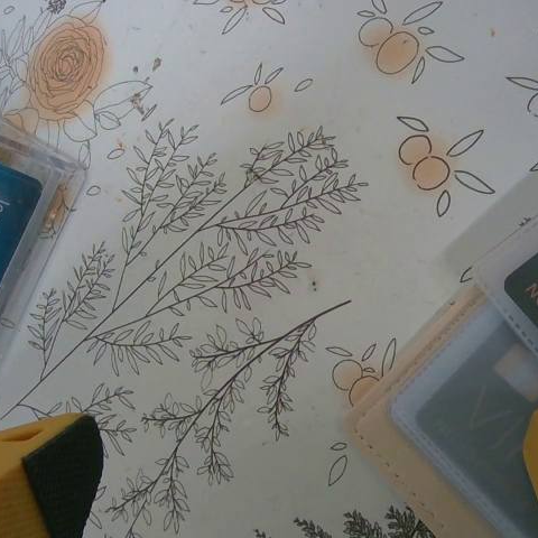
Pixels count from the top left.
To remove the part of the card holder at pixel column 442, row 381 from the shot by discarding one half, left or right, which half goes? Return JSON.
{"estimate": "right"}

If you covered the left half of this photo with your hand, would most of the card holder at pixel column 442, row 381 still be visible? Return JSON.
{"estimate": "yes"}

